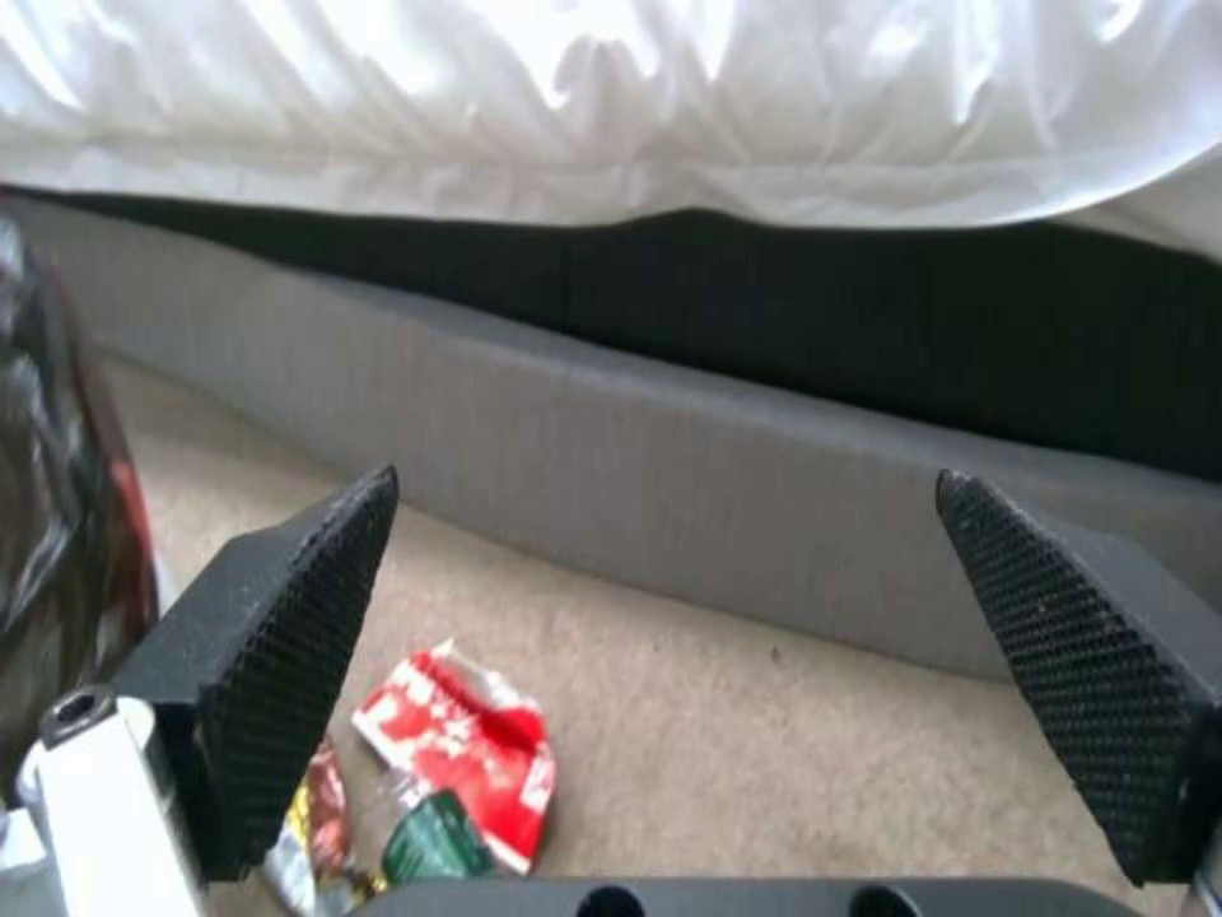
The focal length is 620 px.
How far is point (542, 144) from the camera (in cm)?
41.8
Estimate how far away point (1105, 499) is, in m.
0.50
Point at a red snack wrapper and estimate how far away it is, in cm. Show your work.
Location: (447, 721)
Opposite edges: (392, 673), (546, 806)
Size in the image = √((546 - 392)² + (806 - 673)²) = 203 px
Actual size ≈ 15.3 cm
Depth = focal length · actual size / size in the image = 620 · 15.3 / 203 = 46.7 cm
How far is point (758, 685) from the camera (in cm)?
56.6
